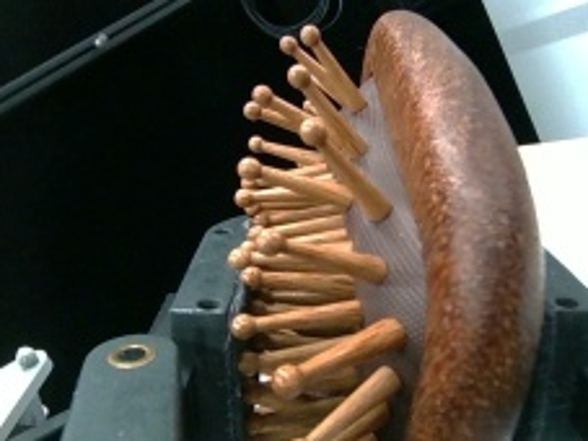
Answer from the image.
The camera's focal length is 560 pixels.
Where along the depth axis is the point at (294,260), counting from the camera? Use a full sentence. The point at (294,260) has a depth from the camera of 8.8 centimeters.
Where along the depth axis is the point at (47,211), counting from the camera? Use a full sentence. The point at (47,211) has a depth from the camera of 117.6 centimeters.
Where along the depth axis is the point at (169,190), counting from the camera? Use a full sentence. The point at (169,190) has a depth from the camera of 131.3 centimeters.
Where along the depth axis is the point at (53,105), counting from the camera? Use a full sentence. The point at (53,105) has a depth from the camera of 116.3 centimeters.
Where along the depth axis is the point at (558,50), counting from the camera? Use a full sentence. The point at (558,50) has a depth from the camera of 150.1 centimeters.
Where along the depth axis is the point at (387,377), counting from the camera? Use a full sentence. The point at (387,377) has a depth from the camera of 7.7 centimeters.
